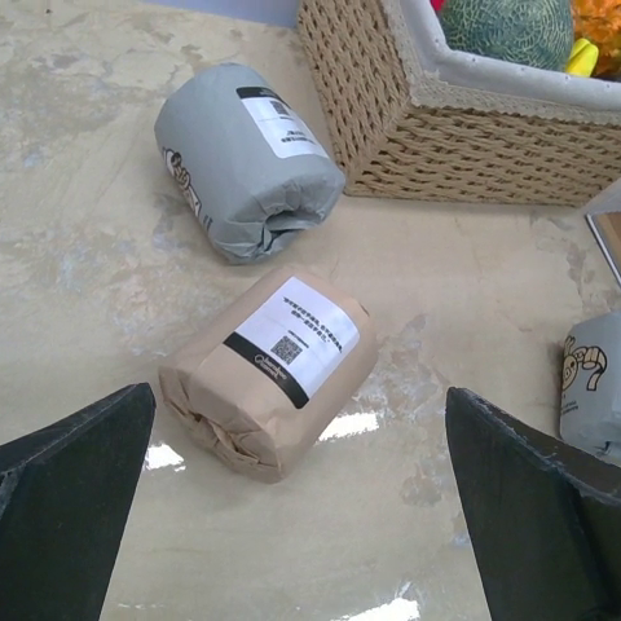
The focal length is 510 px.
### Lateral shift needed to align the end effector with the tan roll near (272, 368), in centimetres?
2.1 cm left.

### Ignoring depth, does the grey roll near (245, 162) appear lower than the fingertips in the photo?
No.

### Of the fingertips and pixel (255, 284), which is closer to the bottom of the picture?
The fingertips.

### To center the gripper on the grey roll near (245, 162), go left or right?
Left.

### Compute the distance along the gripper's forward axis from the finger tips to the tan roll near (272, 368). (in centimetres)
Roughly 8.9 cm.

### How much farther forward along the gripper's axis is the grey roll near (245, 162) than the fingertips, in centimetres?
Roughly 23.7 cm.

